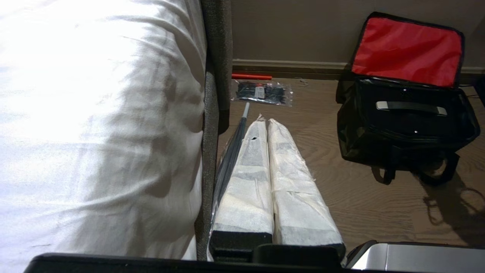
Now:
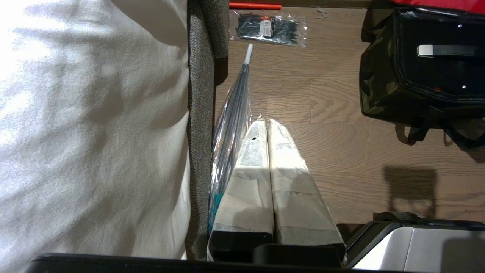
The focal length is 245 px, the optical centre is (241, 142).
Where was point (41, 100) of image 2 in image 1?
[150, 73]
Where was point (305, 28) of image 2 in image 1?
[291, 92]
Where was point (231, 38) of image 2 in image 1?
[232, 98]
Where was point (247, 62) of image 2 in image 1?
[245, 116]
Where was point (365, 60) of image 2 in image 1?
[340, 116]
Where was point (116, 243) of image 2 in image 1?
[165, 173]
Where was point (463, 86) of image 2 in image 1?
[415, 131]
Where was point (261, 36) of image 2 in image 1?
[256, 98]
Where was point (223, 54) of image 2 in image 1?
[226, 107]
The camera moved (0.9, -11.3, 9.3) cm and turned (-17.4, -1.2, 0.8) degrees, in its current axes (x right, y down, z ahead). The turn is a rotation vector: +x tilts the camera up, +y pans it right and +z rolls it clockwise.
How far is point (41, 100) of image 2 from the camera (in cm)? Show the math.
In image 1: (150, 73)
Lens distortion: small
Corrected for the turn = (150, 73) rotated by (17.4, 1.2, -0.8) degrees = (141, -15)
Shift in y = -15 - 100 = -115 px
Pixels from centre = -15 - 142 = -157 px
Depth = (focal length × move down - pixels from centre × move ahead) / shift = (245 × (-11.3) - (-157) × 9.3) / (-115) = (-2768.5 - (-1460.1)) / (-115) = -1308.4 / (-115) = 11.4 cm
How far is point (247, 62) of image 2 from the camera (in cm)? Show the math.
In image 1: (245, 116)
Lens distortion: small
Corrected for the turn = (245, 116) rotated by (17.4, 1.2, -0.8) degrees = (250, 36)
Shift in y = 36 - 62 = -26 px
Pixels from centre = 36 - 142 = -106 px
Depth = (focal length × move down - pixels from centre × move ahead) / shift = (245 × (-11.3) - (-106) × 9.3) / (-26) = (-2768.5 - (-985.8)) / (-26) = -1782.7 / (-26) = 68.6 cm
